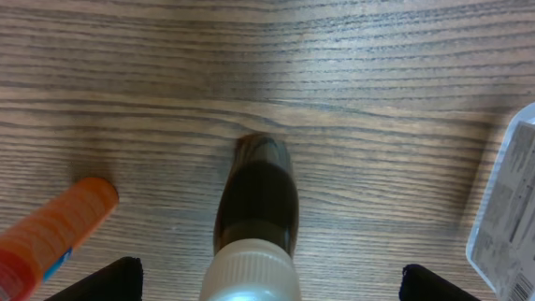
Query: Estimate the left/right move needed to align the gripper with the orange tube at (36, 245). [inches]
Result: 3.9 inches left
Query: How far are you from the white cap at (251, 286)? Measure from the fingertips. [inches]
Result: Roughly 0.6 inches
